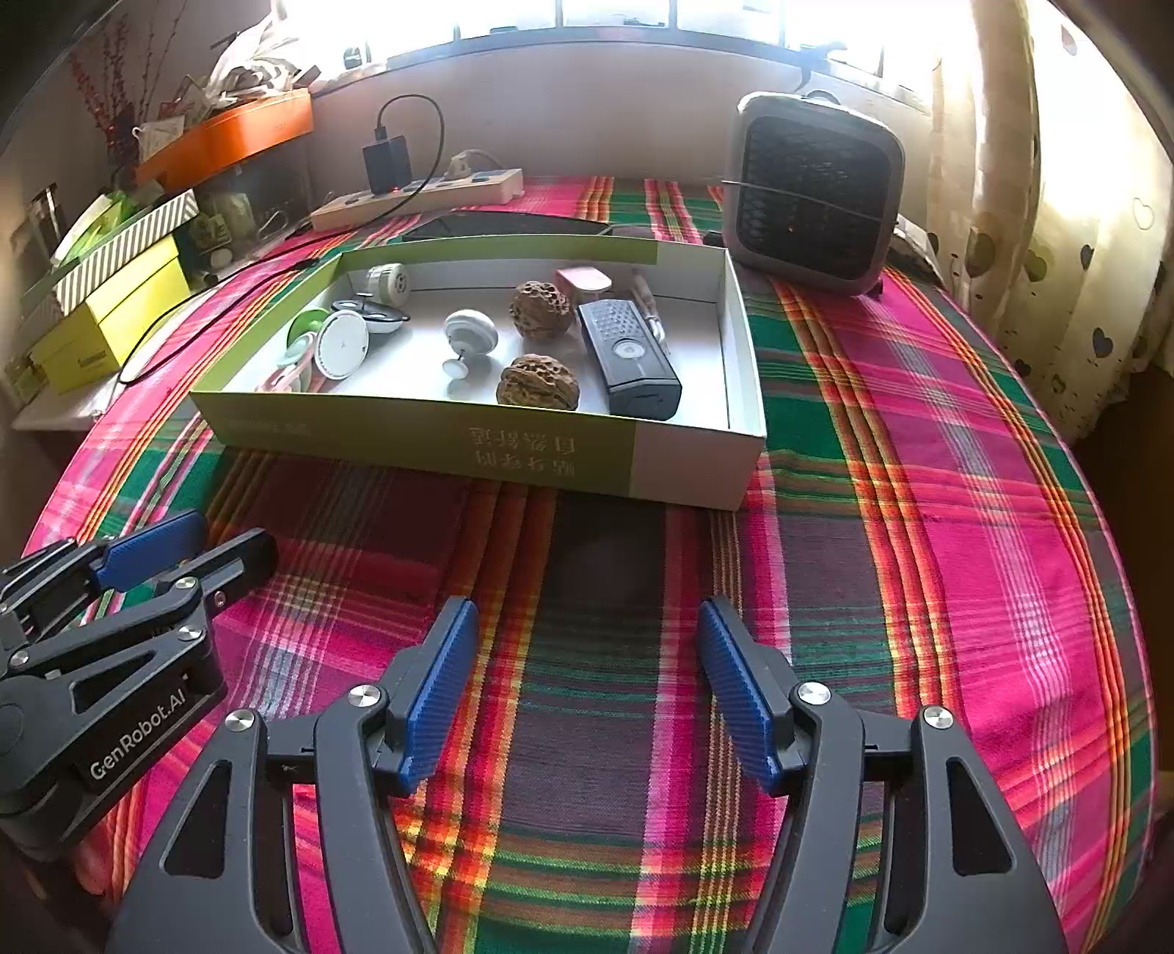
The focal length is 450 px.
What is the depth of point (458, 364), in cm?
18.9
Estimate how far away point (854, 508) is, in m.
0.15
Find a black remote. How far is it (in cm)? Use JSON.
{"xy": [642, 382], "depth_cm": 15.6}
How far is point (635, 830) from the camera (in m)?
0.09
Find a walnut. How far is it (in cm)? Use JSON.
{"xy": [536, 379], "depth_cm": 15.7}
